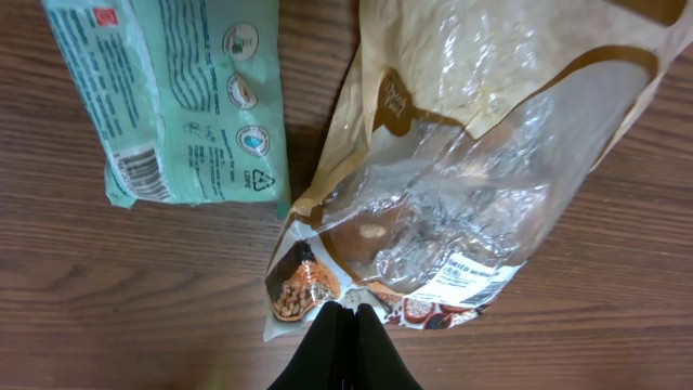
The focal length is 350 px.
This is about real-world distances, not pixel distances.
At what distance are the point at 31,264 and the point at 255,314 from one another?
0.395ft

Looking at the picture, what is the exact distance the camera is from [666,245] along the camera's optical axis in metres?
0.20

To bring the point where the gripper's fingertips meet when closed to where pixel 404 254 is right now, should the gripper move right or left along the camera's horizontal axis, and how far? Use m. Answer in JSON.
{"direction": "right", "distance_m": 0.024}

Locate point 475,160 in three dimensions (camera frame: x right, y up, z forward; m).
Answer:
(0.045, 0.012, 0.124)

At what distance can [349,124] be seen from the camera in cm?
14.6

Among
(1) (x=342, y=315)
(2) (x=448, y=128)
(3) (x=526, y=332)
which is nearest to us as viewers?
(1) (x=342, y=315)

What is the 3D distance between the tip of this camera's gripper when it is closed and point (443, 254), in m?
0.06

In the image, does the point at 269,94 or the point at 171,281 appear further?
the point at 171,281

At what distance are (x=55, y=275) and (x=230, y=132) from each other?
150 mm

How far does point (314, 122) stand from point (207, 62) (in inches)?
2.07

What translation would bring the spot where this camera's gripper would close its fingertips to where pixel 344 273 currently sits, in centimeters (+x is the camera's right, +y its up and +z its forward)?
(0.0, 0.1, 5.1)

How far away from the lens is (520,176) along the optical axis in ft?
0.42

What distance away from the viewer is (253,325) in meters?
0.22

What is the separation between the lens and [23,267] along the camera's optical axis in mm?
186

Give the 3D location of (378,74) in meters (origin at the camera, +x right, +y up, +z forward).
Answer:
(0.011, 0.043, 0.124)

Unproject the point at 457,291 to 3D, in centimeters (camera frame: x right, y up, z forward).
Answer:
(4.9, -4.3, 15.8)

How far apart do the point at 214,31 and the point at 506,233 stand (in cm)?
12.5

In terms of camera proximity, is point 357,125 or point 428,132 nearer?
point 428,132

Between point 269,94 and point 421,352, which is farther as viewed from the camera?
point 421,352

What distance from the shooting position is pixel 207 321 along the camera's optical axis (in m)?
0.22

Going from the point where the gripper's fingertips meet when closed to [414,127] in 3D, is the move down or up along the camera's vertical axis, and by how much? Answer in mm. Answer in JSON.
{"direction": "up", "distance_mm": 57}

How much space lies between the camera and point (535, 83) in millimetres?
113

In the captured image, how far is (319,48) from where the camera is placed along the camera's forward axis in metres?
0.14

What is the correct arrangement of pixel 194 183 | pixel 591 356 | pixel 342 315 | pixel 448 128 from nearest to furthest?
pixel 342 315 → pixel 448 128 → pixel 194 183 → pixel 591 356

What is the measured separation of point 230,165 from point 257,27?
5.2 centimetres

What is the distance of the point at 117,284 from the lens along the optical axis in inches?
7.72

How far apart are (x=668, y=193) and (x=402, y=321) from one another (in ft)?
0.51
